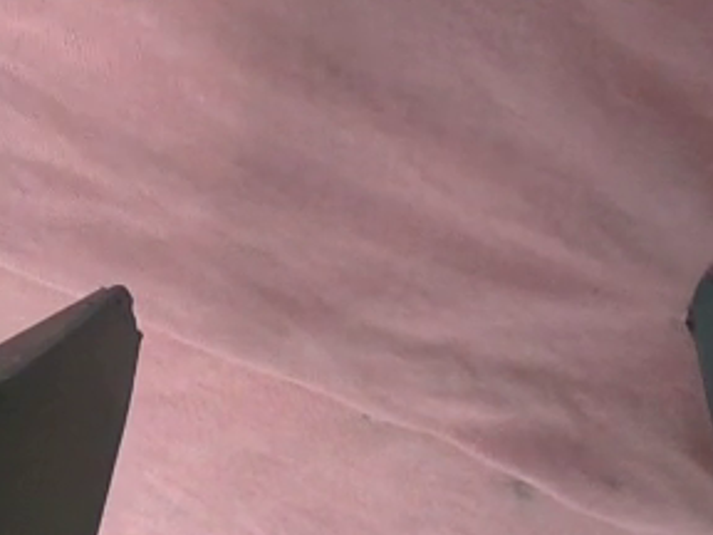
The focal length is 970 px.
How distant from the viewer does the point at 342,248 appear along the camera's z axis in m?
0.176

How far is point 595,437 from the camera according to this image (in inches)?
6.67

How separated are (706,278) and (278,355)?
3.30 inches

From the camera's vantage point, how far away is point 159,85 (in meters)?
0.177

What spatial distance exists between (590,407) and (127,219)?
0.096m

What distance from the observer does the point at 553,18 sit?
14.0 centimetres

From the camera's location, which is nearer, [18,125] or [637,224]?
[637,224]

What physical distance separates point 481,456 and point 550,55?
77 mm

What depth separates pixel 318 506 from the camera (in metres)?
0.204

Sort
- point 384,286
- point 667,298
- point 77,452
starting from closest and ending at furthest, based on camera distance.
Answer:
point 77,452 → point 667,298 → point 384,286

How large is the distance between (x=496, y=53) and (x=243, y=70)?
46 millimetres

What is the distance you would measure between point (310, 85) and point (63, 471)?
7.4cm

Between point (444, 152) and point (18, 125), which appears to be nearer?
point (444, 152)

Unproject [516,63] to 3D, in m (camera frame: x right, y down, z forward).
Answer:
(0.025, -0.032, 0.146)

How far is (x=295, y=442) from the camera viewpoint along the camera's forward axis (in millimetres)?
199

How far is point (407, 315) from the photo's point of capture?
176 millimetres

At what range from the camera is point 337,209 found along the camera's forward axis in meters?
0.172

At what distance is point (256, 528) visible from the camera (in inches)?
8.49

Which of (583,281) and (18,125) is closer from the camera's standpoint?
(583,281)

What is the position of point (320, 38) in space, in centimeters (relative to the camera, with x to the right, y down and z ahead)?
(-0.6, -3.8, 15.8)

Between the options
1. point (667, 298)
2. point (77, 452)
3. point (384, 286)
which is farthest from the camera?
point (384, 286)

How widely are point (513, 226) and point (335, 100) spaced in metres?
0.037

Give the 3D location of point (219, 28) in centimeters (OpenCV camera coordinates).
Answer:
(-2.4, -4.1, 16.6)
